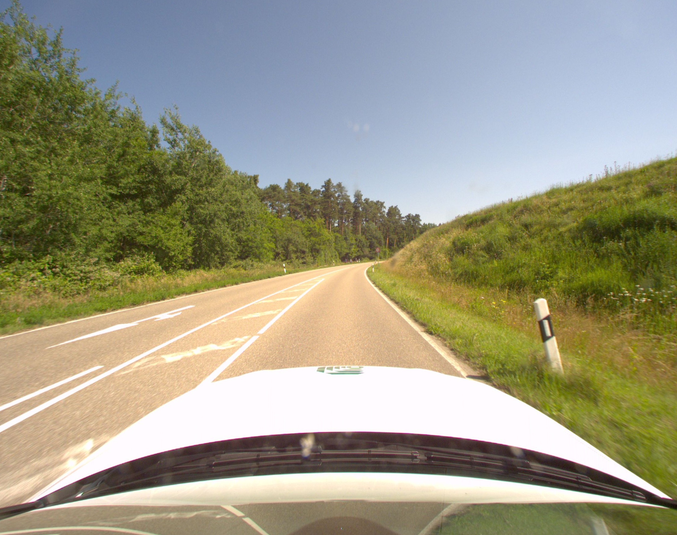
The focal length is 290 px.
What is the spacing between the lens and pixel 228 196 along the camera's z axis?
31505 mm

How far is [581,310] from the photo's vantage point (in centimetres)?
960

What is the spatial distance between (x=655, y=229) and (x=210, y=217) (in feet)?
85.0

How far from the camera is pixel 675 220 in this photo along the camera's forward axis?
10.3 m

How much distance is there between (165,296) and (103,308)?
2.53 meters

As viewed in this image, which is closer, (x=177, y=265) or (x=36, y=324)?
(x=36, y=324)

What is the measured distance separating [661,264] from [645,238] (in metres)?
0.99

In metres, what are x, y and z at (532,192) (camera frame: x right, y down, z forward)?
(14.70, -5.63, 21.72)

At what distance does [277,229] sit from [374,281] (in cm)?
3325

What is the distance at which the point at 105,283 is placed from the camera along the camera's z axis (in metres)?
13.8

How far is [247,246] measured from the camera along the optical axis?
41959 millimetres

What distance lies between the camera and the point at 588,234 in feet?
42.5

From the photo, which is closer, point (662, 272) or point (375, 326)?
point (375, 326)

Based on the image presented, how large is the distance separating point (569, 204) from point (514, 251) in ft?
13.3

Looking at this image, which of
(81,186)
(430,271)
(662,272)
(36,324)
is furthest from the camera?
(430,271)

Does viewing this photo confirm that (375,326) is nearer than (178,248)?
Yes

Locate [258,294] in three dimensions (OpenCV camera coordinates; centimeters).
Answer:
(-351, 116, 1248)

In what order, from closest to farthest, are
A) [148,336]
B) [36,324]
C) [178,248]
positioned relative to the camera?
[148,336], [36,324], [178,248]

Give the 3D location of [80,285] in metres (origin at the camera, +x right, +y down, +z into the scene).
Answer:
(-11.65, 0.79, 12.90)

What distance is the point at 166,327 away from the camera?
6.51m

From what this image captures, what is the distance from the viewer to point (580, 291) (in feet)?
33.9

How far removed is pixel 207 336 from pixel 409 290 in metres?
8.56

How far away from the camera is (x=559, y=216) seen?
633 inches
